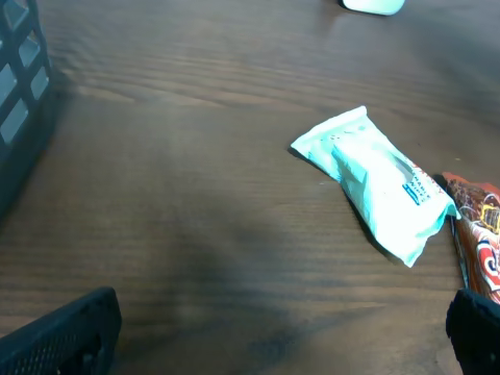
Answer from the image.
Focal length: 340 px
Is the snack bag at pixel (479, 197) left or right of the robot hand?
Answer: My answer: right.
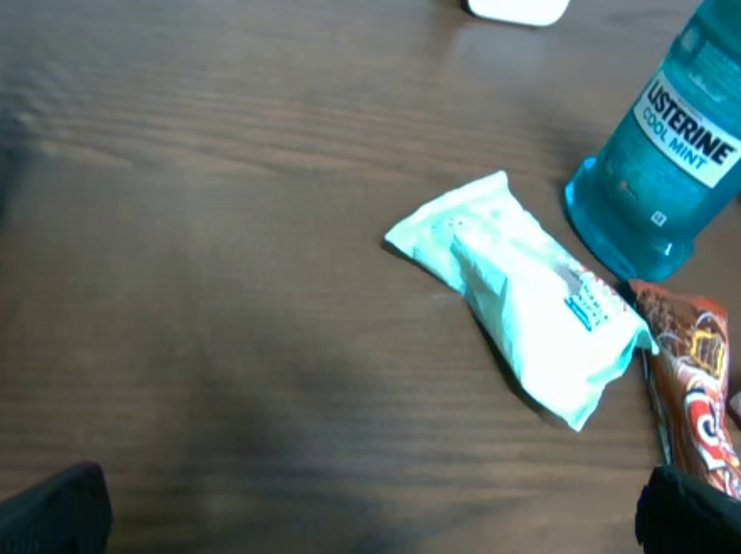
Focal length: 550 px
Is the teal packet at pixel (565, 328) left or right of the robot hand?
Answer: My answer: right.
